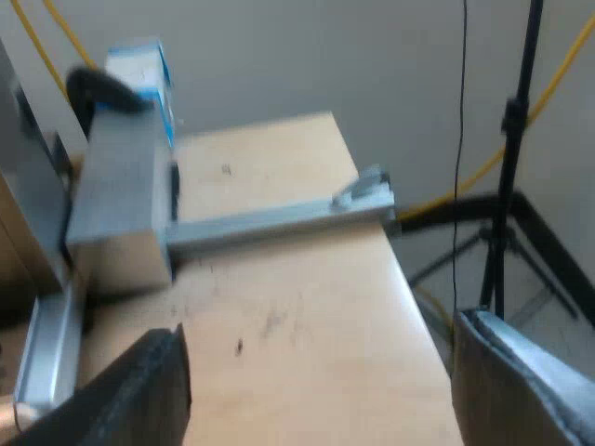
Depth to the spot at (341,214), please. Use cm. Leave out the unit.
59.4
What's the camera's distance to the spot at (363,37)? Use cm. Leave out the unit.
128.3
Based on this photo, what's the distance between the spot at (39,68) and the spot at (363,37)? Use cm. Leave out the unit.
68.4
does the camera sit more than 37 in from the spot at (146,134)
No
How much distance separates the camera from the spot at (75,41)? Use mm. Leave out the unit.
1143
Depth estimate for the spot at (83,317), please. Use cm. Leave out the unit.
51.9
